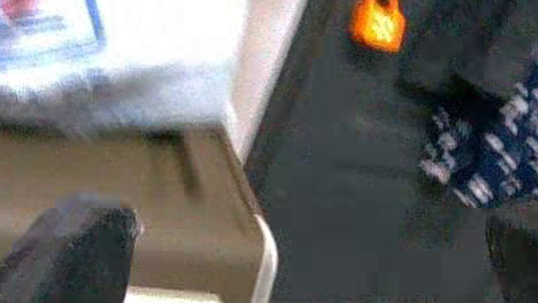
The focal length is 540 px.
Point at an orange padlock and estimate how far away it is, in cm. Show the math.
Position in the image: (379, 24)
Edges: (354, 8), (405, 21)
Apparent span = sqrt((405 - 354)^2 + (21 - 8)^2) = 53 px
Physical span: about 7.9 cm
Distance from the camera = focal length * physical span / apparent span = 540 * 7.9 / 53 = 80.5 cm
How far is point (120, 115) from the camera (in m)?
0.328
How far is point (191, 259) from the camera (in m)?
0.280
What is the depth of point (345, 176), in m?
0.938
